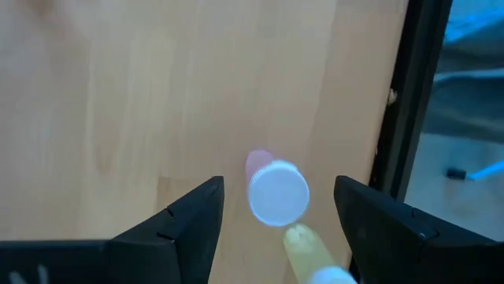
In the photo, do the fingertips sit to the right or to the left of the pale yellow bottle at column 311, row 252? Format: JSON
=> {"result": "left"}
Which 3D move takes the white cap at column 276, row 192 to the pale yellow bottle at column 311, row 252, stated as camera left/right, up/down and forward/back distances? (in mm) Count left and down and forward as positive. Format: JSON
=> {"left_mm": -23, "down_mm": 40, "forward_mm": 32}
